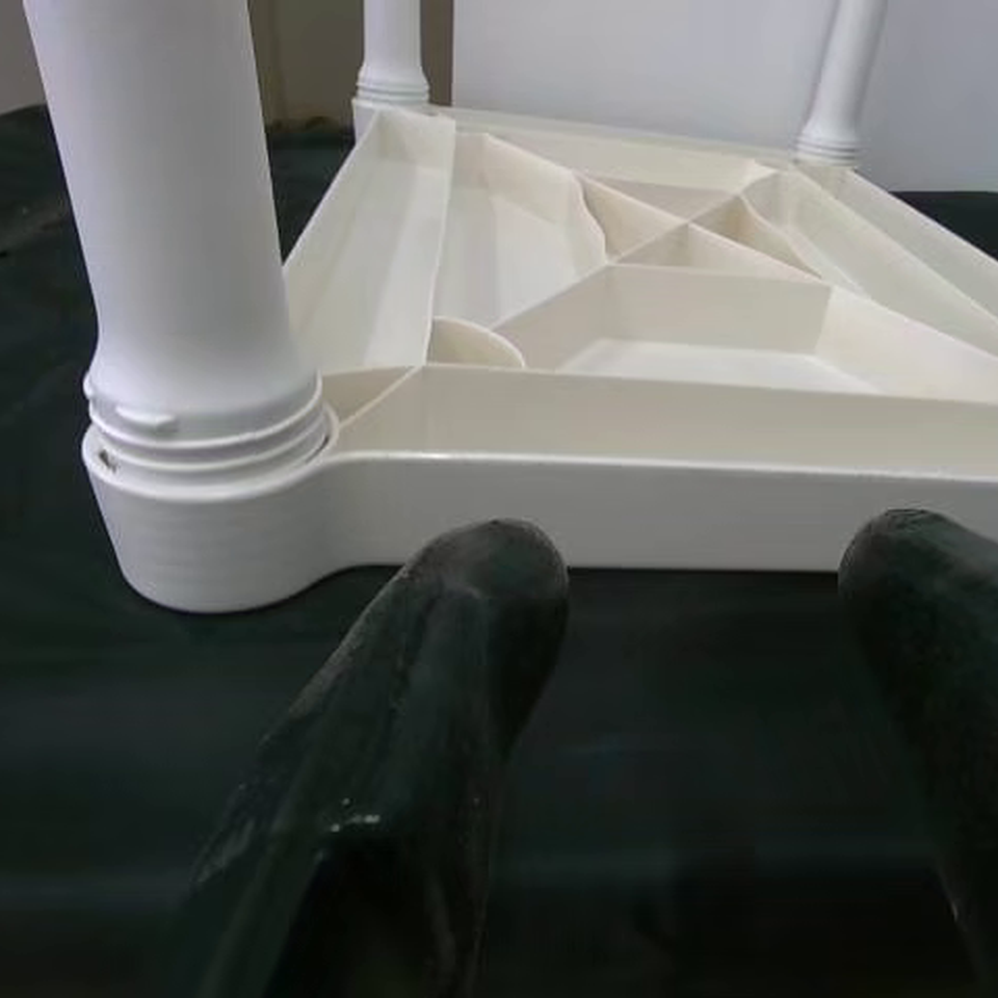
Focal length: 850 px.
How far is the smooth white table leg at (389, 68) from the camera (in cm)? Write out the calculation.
Physical size ≈ 3.9 cm
Edges: (362, 68), (421, 68)
Size in pixels = 421 - 362 = 59 px
Depth = focal length × physical size / size in pixels = 850 × 3.9 / 59 = 56.2 cm
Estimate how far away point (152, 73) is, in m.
0.141
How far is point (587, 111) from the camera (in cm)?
65.4
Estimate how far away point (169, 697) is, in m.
0.172
